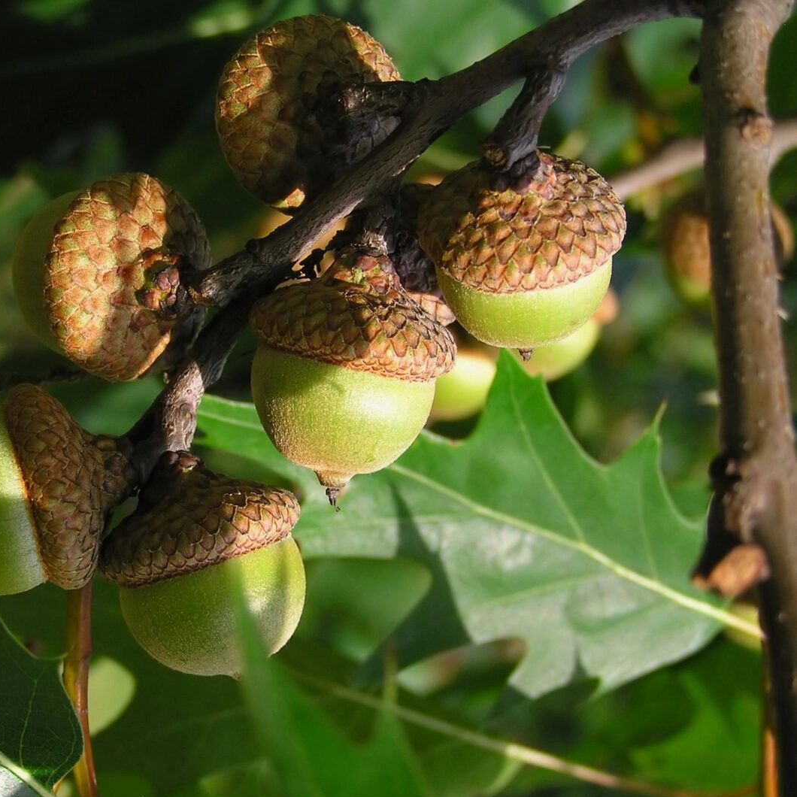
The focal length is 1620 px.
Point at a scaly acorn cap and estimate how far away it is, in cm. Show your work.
Pixel: (110, 273)
Opposite edges: (70, 358), (153, 177)
Apparent size = √((153 - 70)² + (358 - 177)²) = 199 px
Physical size ≈ 1.6 cm
Distance = focal length × physical size / apparent size = 1620 × 1.6 / 199 = 13.0 cm
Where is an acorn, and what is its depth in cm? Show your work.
Pixel: (346, 368)
Opposite edges: (331, 501), (365, 255)
Apparent size = √((365 - 331)² + (501 - 255)²) = 248 px
Physical size ≈ 2.0 cm
Distance = focal length × physical size / apparent size = 1620 × 2.0 / 248 = 13.1 cm
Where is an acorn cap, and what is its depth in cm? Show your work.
Pixel: (522, 225)
Opposite edges: (418, 231), (625, 218)
Apparent size = √((625 - 418)² + (231 - 218)²) = 207 px
Physical size ≈ 1.7 cm
Distance = focal length × physical size / apparent size = 1620 × 1.7 / 207 = 13.3 cm
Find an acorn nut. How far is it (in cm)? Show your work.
Pixel: (206, 566)
Opposite edges: (198, 461), (210, 674)
Apparent size = √((210 - 198)² + (674 - 461)²) = 213 px
Physical size ≈ 1.7 cm
Distance = focal length × physical size / apparent size = 1620 × 1.7 / 213 = 12.9 cm
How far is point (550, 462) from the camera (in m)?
0.170
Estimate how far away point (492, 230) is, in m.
0.128
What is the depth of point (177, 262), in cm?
13.4
